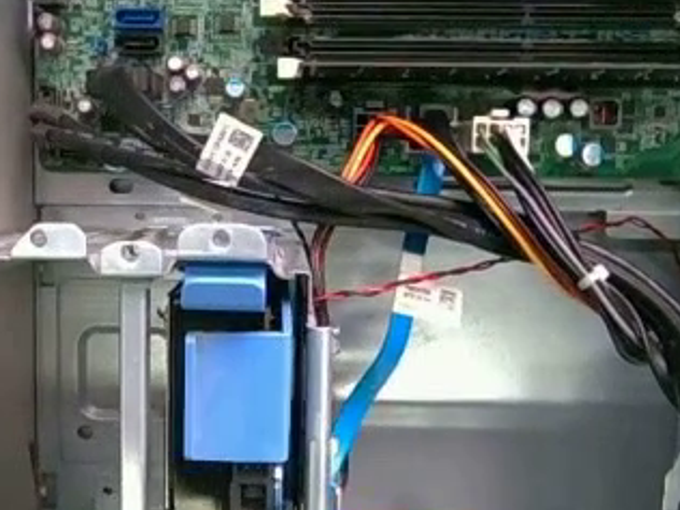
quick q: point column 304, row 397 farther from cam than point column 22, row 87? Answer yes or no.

no

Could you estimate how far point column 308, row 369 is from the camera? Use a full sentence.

The range from the camera to point column 308, row 369 is 17.9 cm.

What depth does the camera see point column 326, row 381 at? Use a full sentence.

Seen from the camera, point column 326, row 381 lies at a depth of 18.0 cm.

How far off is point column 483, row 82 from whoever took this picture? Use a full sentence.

The distance between the lens and point column 483, row 82 is 30.0 cm.

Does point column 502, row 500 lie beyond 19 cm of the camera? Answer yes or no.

yes

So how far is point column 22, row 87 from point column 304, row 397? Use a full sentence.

The Euclidean distance from point column 22, row 87 to point column 304, row 397 measures 16.9 cm.

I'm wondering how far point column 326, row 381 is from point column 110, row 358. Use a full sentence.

A straight line from point column 110, row 358 to point column 326, row 381 would be 16.3 cm long.

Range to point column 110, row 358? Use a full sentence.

The depth at point column 110, row 358 is 31.9 cm.

